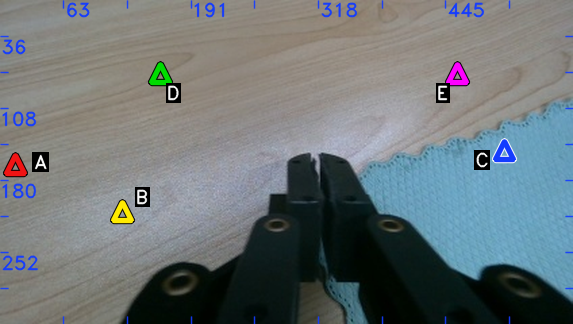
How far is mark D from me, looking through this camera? 13.2 cm.
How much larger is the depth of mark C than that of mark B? 2.2 cm.
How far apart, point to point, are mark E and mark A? 19.6 cm.
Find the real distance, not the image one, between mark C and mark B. 16.0 cm.
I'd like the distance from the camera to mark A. 11.0 cm.
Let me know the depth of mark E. 14.5 cm.
